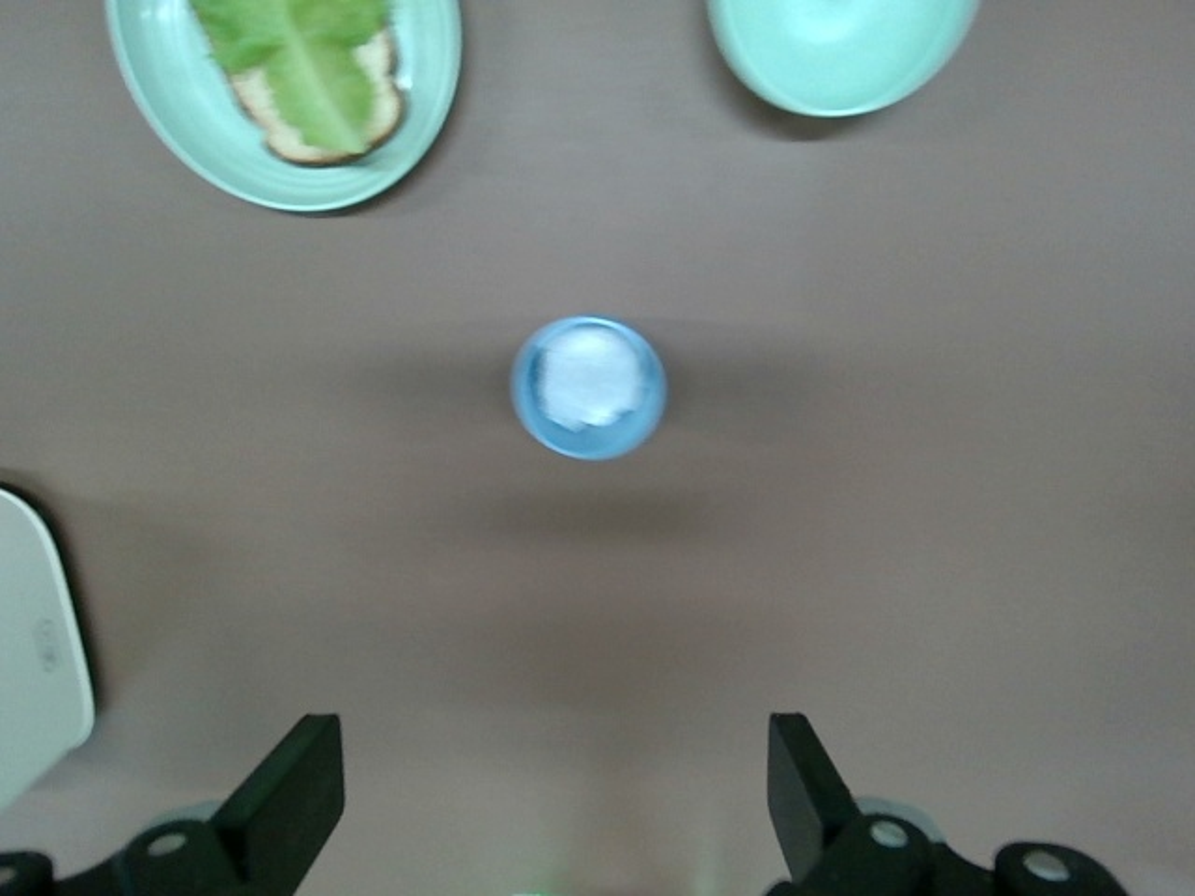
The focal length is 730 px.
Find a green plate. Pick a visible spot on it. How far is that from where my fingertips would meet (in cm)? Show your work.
Where the fingertips would meet: pixel (557, 729), depth: about 16.4 cm
Green plate: pixel (818, 56), depth: about 42.5 cm
Forward = object depth - fingertip depth = 42.5 - 16.4 = 26.1 cm
Right of the fingertips: about 13.8 cm
Down from the fingertips: about -29.9 cm
Total distance = sqrt(forward^2 + right^2 + down^2) = sqrt(26.1^2 + 13.8^2 + (-29.9)^2) = 42.0 cm
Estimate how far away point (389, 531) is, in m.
0.54
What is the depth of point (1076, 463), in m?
0.51
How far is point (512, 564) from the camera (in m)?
0.54
